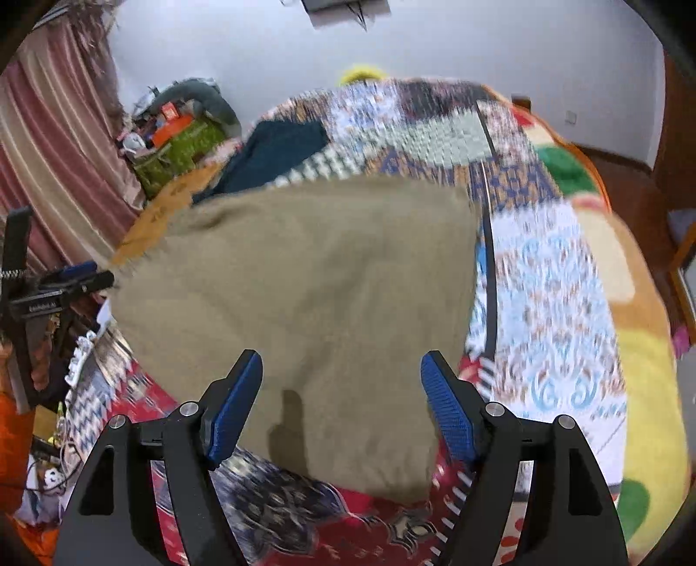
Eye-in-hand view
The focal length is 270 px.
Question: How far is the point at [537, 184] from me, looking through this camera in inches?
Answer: 9.9

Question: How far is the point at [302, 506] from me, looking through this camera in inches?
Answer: 4.2

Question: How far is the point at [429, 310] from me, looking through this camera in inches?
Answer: 7.7

